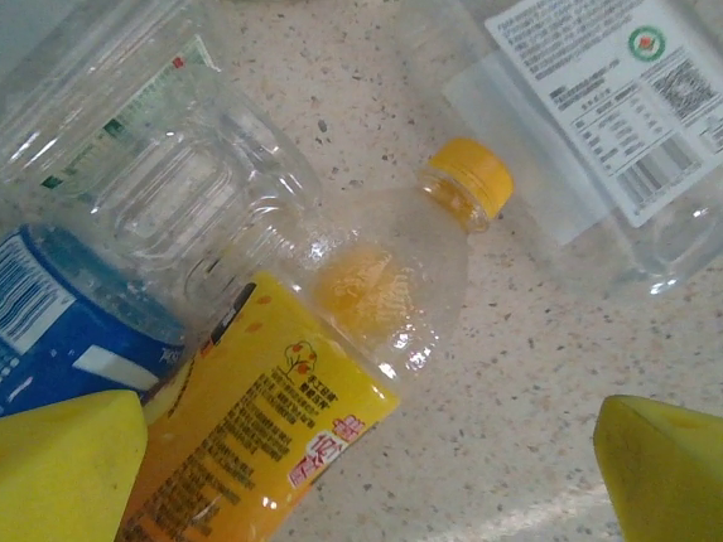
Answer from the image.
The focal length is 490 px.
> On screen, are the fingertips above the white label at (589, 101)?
no
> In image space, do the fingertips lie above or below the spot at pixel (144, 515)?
above
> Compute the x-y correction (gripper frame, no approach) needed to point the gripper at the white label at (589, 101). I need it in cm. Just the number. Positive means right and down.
(+7, -4)
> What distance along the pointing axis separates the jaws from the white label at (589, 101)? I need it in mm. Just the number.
100
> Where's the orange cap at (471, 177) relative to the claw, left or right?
right
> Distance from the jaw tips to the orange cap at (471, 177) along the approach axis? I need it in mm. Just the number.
87
